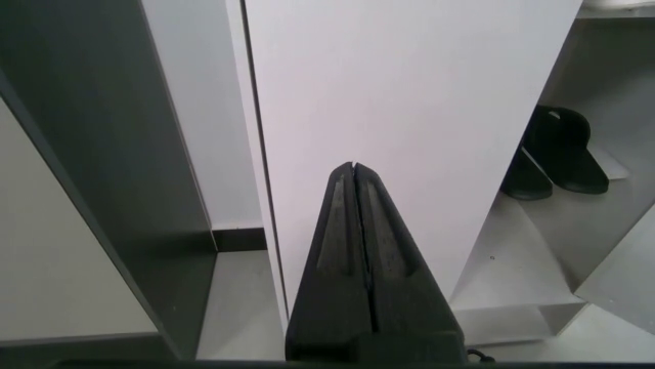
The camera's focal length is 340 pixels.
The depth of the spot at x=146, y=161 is 41.5 cm.
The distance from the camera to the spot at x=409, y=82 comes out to 24.3 cm.
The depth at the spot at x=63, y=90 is 27.6 cm.
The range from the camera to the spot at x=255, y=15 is 20.4 cm.
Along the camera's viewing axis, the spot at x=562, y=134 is 43.8 cm out.
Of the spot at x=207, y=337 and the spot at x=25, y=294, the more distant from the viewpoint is the spot at x=207, y=337.
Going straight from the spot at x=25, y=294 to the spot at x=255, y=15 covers 40.6 cm.
